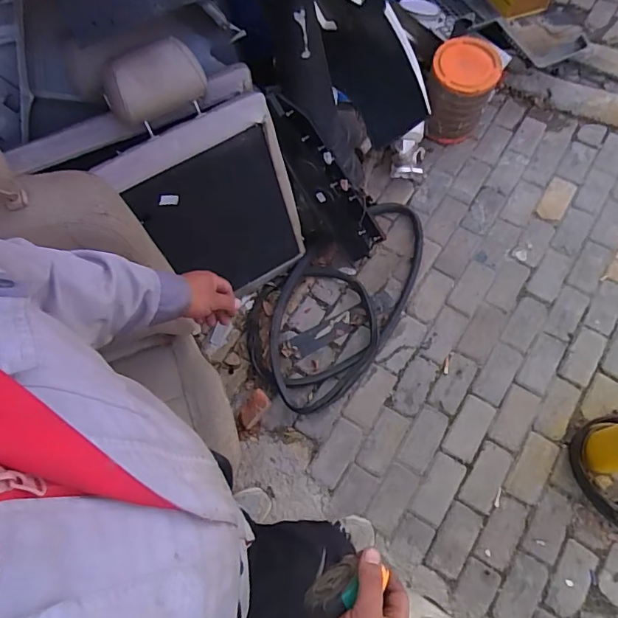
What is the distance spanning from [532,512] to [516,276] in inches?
29.58

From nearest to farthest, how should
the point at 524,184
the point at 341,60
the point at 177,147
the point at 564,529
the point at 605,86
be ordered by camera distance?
the point at 177,147 < the point at 564,529 < the point at 341,60 < the point at 524,184 < the point at 605,86

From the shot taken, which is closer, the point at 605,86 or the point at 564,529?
the point at 564,529

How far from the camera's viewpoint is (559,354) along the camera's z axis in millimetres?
1540

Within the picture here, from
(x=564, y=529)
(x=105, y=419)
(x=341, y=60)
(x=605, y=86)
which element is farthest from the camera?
(x=605, y=86)

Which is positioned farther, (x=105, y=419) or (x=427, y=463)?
(x=427, y=463)

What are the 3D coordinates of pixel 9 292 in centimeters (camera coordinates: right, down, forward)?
(-17.8, -1.0, 28.7)

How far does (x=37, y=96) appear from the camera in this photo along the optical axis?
126.6cm

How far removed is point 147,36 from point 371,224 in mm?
878

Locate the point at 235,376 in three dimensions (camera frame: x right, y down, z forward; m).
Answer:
(-0.235, 0.216, 1.548)

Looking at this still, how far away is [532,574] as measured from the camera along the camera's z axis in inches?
51.94

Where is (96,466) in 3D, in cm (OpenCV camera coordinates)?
(-11.4, 8.4, 25.8)

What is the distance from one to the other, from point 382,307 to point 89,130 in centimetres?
99.8

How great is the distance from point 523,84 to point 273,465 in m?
1.821

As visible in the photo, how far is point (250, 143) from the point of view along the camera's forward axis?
1.273m

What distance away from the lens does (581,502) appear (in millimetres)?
1370

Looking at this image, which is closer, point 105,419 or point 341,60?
point 105,419

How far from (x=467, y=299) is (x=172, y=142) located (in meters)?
1.045

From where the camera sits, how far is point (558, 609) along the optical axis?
1.286m

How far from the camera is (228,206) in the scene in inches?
53.97

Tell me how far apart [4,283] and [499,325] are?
1.521 meters

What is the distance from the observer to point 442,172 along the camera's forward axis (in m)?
1.853

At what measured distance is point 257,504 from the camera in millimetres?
1377
